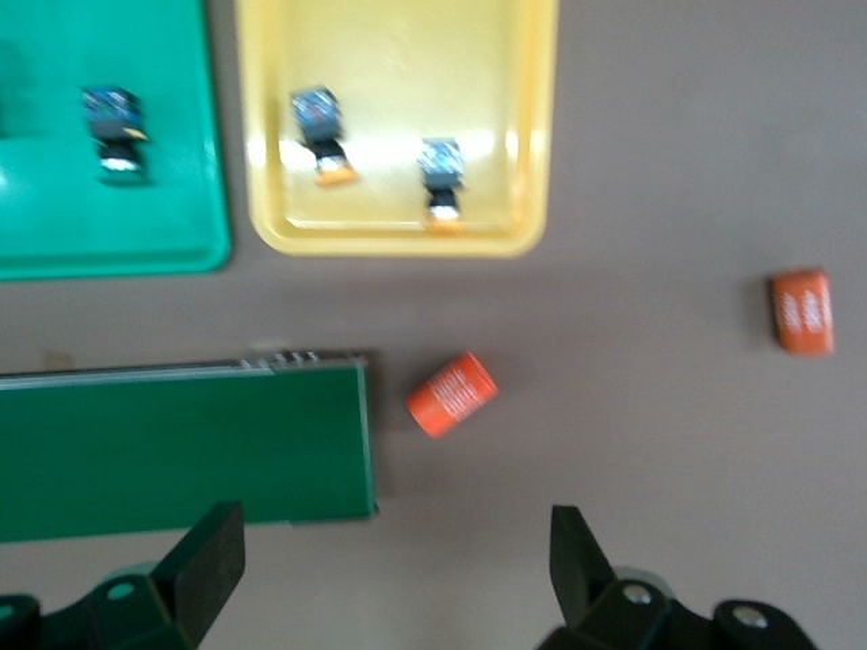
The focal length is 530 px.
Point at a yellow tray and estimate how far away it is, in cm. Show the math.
Location: (413, 68)
Endpoints: (245, 128), (550, 128)
Span in the image = 550 − 245 = 305 px
Physical span ≈ 26.7 cm
Depth = focal length × physical span / span in the image = 530 × 26.7 / 305 = 46.4 cm
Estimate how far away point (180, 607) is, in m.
0.11
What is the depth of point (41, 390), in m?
0.45
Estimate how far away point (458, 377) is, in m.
0.51
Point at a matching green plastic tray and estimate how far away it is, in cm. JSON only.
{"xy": [68, 224], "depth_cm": 48.6}
